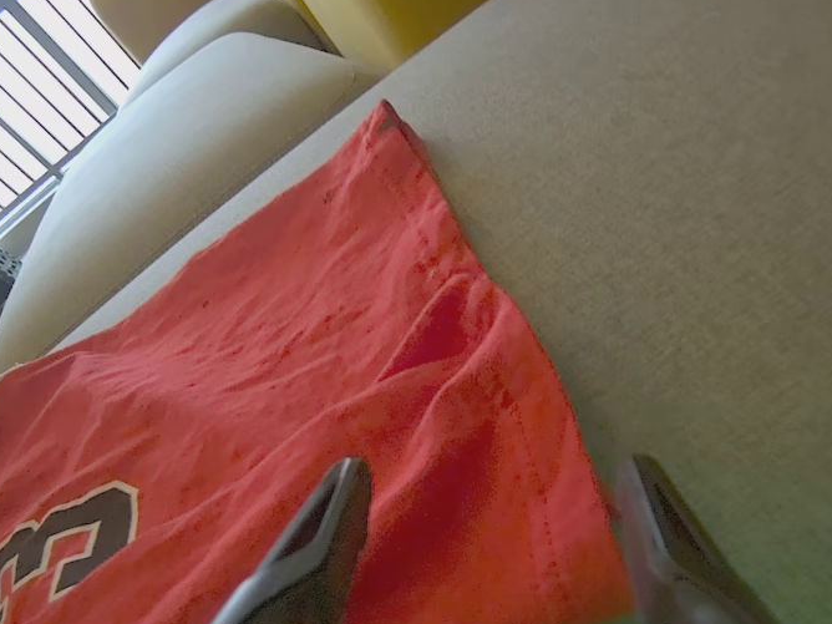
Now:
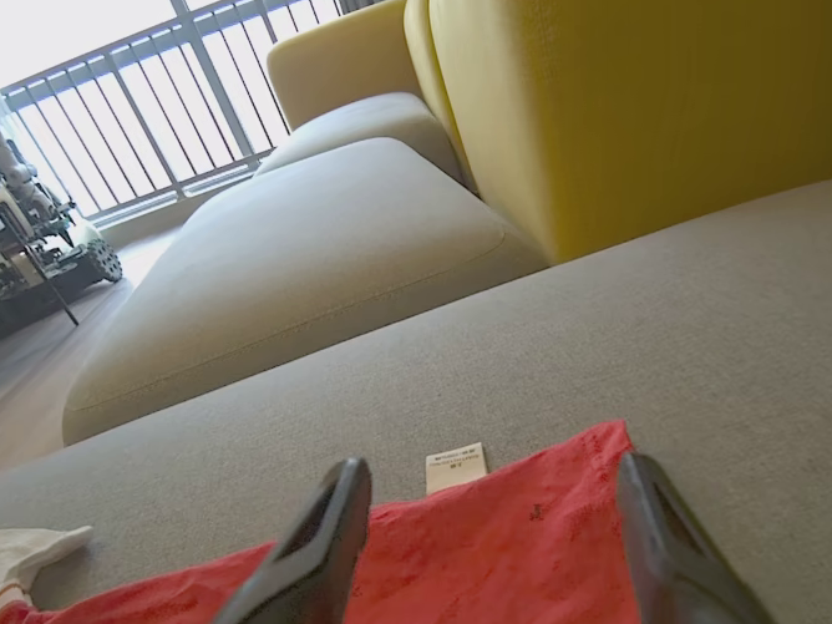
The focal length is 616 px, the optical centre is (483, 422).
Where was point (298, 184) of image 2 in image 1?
[147, 105]
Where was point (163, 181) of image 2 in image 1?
[38, 169]
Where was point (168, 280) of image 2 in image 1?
[45, 242]
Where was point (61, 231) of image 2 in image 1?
out of view
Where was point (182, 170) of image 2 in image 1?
[52, 150]
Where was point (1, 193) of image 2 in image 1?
out of view
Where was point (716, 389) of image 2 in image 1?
[526, 91]
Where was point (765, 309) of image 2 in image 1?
[573, 7]
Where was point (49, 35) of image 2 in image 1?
out of view
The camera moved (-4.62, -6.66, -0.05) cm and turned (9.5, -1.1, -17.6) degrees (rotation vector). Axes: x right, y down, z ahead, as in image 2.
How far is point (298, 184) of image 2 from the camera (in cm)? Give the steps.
In image 1: (147, 105)
Lens distortion: small
With the camera's turn undone = (147, 105) rotated by (-9.5, 1.1, 17.6) degrees = (274, 150)
Parallax in y = 150 - 184 = -34 px
Pixels from centre = 150 - 422 = -272 px
Depth = (focal length × move down - pixels from centre × move ahead) / parallax = (616 × (-6.66) - (-272) × (-0.05)) / (-34) = (-4102.56 - 13.6) / (-34) = -4116.16 / (-34) = 121.1 cm
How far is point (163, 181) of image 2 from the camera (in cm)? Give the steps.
In image 1: (38, 169)
Lens distortion: too large to triangulate
Estimated depth ≈ 369.5 cm
